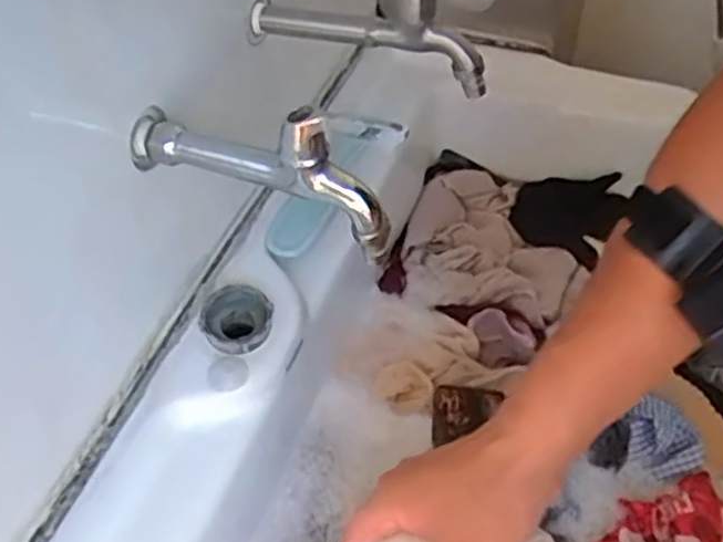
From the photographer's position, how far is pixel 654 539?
1.878ft

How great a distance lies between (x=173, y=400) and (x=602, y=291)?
0.960ft

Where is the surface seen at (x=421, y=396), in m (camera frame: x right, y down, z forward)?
(0.049, 0.104, 0.655)

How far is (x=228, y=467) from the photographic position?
536 mm

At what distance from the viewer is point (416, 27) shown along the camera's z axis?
51.0cm

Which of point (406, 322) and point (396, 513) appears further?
point (406, 322)

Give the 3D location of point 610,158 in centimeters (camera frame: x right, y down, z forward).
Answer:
(25.1, -11.5, 79.2)

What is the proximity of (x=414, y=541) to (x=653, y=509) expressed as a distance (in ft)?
0.803

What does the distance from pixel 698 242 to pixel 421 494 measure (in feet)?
0.627

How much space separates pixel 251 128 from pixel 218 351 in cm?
30.5

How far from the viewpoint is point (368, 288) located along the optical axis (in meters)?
0.747

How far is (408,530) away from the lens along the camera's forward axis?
42.8 cm

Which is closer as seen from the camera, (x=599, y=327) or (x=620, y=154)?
(x=599, y=327)

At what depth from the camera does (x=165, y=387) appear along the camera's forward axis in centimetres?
53.7

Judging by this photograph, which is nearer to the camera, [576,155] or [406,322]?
[406,322]

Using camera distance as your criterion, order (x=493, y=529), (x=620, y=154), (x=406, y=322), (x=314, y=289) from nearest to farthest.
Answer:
(x=493, y=529), (x=314, y=289), (x=406, y=322), (x=620, y=154)

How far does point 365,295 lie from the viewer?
74.6 cm

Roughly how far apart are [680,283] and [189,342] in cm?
32.9

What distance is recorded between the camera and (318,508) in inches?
24.12

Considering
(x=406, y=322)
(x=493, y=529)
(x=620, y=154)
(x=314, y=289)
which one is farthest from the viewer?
(x=620, y=154)

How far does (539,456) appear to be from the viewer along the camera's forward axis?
402 millimetres

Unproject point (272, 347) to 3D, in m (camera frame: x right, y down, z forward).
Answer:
(-0.064, 0.055, 0.558)

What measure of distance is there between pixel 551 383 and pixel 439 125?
0.455 metres
